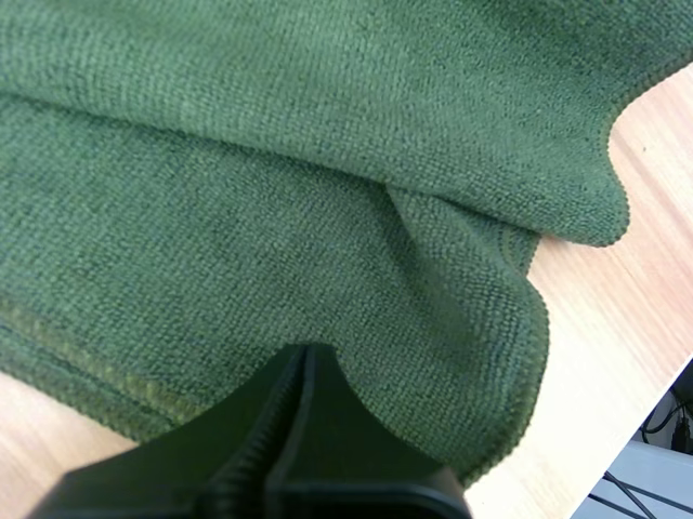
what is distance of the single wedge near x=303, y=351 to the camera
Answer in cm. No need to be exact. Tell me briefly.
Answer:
Around 11cm.
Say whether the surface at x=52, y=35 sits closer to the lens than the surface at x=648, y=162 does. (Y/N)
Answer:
Y
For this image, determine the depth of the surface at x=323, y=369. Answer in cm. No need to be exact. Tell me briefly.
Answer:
About 10cm from the camera.
